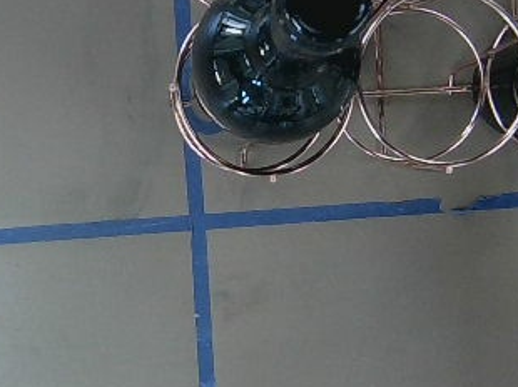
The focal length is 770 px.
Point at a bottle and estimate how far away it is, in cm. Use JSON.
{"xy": [279, 40], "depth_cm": 25.1}
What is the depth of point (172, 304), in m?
0.48
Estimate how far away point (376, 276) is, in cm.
48.5
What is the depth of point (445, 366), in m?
0.49
